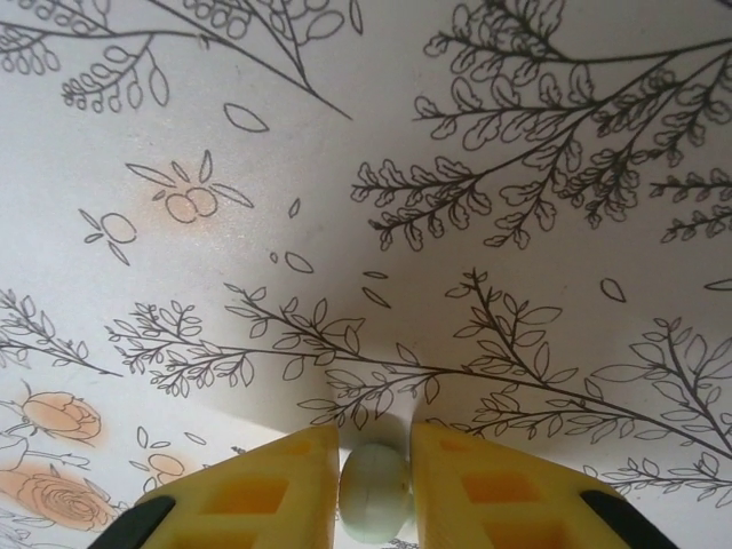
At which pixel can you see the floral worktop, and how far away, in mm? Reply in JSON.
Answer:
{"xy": [456, 172], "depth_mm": 63}

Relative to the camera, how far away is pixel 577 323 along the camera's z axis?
73mm

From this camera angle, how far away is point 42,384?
97mm

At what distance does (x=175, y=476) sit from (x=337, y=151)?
0.093 meters

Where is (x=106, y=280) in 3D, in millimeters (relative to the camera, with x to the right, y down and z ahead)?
(-48, 1, 80)

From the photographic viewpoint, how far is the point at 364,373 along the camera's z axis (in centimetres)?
8.5

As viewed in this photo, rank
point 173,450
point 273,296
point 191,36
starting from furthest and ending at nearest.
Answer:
point 173,450 > point 273,296 > point 191,36

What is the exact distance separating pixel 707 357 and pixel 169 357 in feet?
0.319

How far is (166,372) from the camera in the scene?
3.57 inches

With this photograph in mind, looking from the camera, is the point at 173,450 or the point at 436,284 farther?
the point at 173,450

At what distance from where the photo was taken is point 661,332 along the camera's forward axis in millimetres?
72

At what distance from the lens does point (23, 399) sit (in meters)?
0.101

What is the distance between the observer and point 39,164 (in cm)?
6.9

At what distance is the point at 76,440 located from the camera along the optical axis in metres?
0.107

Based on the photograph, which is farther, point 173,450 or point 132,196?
point 173,450

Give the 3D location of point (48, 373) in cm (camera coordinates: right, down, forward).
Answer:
(-6.9, 2.1, 9.5)

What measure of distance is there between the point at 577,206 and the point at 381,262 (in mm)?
30

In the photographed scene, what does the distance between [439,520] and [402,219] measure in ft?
0.141
